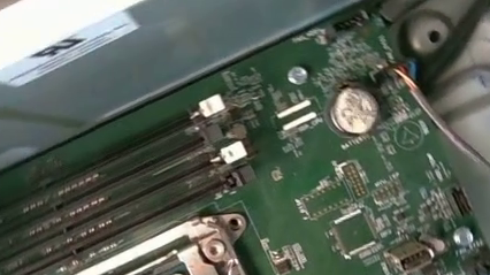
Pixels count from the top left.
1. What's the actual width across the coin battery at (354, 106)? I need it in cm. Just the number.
2
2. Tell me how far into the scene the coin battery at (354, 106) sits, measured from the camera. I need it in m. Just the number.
0.19
